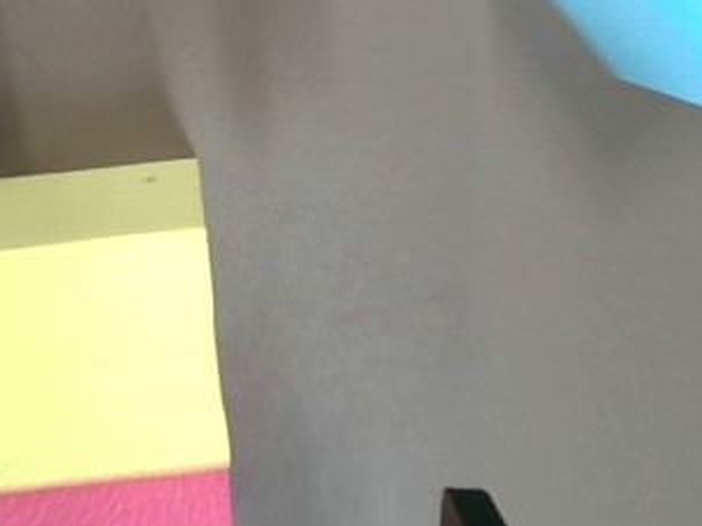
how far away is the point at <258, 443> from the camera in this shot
roughly 29 cm
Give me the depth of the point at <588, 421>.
roughly 31 cm
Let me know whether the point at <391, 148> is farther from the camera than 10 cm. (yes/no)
yes
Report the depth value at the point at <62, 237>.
roughly 19 cm
